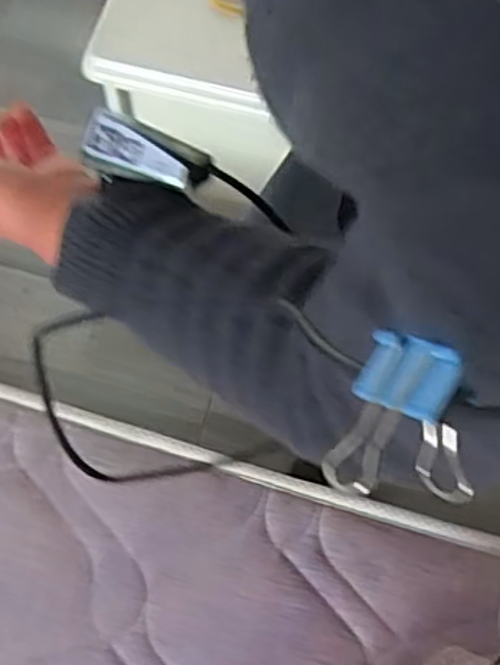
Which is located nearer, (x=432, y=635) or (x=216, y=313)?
(x=216, y=313)

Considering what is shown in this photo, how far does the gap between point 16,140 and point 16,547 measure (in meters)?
0.39

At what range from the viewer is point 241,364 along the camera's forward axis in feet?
1.15

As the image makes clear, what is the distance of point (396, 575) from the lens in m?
0.74

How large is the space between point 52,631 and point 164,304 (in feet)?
1.50

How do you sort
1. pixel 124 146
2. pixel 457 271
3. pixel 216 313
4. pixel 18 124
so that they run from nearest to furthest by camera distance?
pixel 457 271 < pixel 216 313 < pixel 124 146 < pixel 18 124

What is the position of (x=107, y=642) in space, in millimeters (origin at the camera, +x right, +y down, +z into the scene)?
(-126, 272, 714)

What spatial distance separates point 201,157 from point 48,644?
1.592 feet

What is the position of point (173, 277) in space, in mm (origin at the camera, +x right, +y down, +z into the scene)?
(-36, -26, 384)

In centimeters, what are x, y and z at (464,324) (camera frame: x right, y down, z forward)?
(3.9, -0.2, 15.0)

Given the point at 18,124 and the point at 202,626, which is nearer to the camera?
the point at 18,124

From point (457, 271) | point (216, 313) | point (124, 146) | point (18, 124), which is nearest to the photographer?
point (457, 271)

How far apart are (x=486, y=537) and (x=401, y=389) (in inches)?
25.52

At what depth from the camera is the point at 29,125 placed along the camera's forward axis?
0.54m

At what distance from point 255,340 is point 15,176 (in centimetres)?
19.7

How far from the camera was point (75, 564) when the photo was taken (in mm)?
740

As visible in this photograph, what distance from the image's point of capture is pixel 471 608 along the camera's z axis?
729 mm

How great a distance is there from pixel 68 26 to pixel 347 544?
1003 millimetres

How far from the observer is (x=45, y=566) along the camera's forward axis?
739 millimetres

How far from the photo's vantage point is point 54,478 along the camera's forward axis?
2.512 feet

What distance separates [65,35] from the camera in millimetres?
1348

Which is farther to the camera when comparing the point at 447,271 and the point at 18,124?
the point at 18,124

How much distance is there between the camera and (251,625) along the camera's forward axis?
28.58 inches
